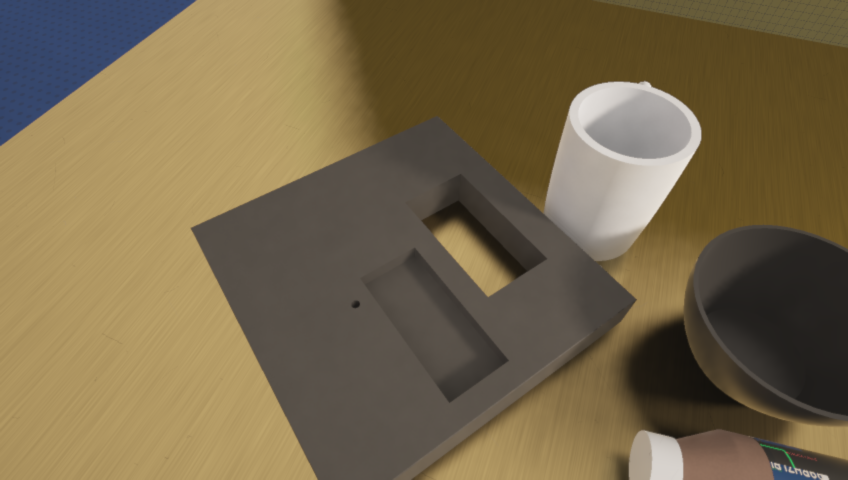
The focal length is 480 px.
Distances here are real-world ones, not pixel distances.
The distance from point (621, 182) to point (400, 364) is 15cm.
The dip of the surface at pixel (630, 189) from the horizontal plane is 89 degrees.
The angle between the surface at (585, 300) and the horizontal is 0 degrees.
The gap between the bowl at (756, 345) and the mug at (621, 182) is 3cm.
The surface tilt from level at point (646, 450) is 89 degrees.
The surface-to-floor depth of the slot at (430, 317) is 1cm.
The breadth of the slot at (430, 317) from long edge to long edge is 4cm.
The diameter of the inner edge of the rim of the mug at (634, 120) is 6cm.
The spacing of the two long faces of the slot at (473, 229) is 5cm.
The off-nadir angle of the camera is 36 degrees.
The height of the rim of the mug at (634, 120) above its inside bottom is 9cm.
